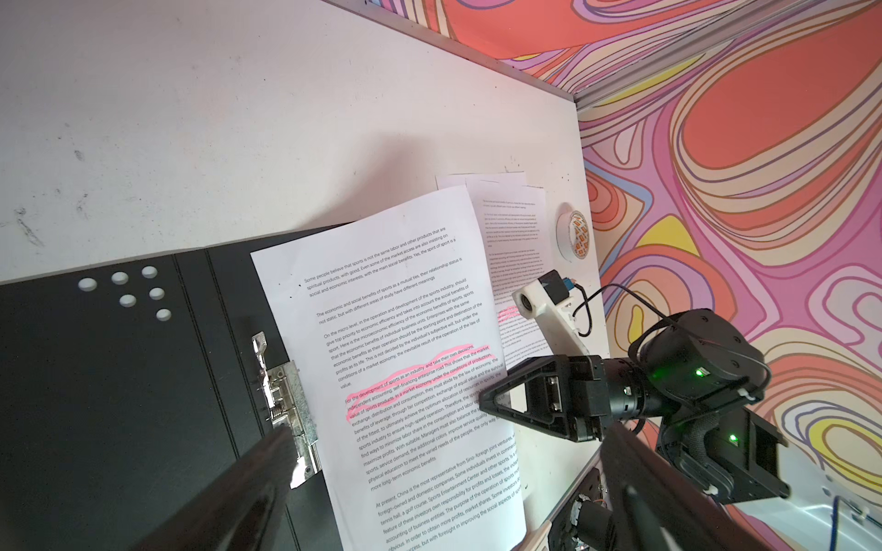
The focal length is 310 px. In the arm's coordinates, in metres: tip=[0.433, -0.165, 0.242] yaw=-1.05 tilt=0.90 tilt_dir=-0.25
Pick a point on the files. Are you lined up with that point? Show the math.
Files: pixel (405, 357)
Going straight down, the gripper lands at: (266, 365)
Offset right in the picture ≈ 0.091 m
Offset up in the picture ≈ 0.004 m
Picture right, in the arm's axes = (cos(yaw), sin(yaw)) = (cos(-1.05), sin(-1.05)) = (0.498, -0.867)
Picture up, in the arm's axes = (-sin(yaw), cos(yaw)) = (0.867, 0.498)
Move = offset right × picture right + offset up × picture up = 0.091 × (0.498, -0.867) + 0.004 × (0.867, 0.498) = (0.049, -0.077) m
Goal = tip + move = (0.433, -0.165) + (0.049, -0.077) = (0.482, -0.242) m
Length of the move = √(0.049² + (-0.077)²) = 0.091 m
Lined up (within 0.02 m)? 0.091 ≥ 0.02, so no
